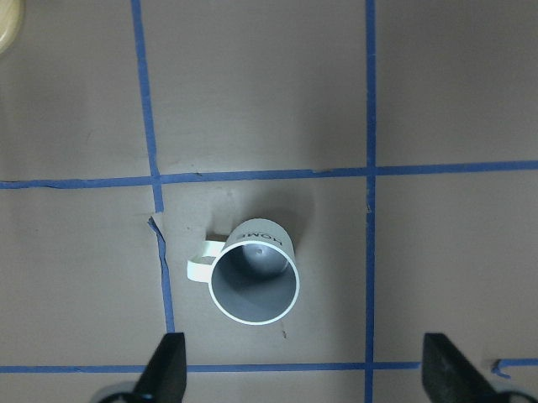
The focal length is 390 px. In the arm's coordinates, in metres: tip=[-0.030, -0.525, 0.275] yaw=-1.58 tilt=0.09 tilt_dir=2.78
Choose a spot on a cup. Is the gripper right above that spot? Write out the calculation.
Cup: at (249, 272)
Where the gripper would land: (290, 205)
Offset right in the image: about -0.047 m
Offset up in the image: about -0.078 m
Image right, in the arm's axes = (cos(yaw), sin(yaw)) = (cos(-1.58), sin(-1.58)) = (-0.009, -1.000)
Image up, in the arm's axes = (-sin(yaw), cos(yaw)) = (1.000, -0.009)
Move = offset right * image right + offset up * image up = -0.047 * (-0.009, -1.000) + (-0.078) * (1.000, -0.009) = (-0.078, 0.048) m
New position = tip + move = (-0.030, -0.525) + (-0.078, 0.048) = (-0.108, -0.477) m
Length of the move = sqrt((-0.078)^2 + 0.048^2) = 0.092 m
Lined up (within 0.02 m)? 0.092 >= 0.02, so no
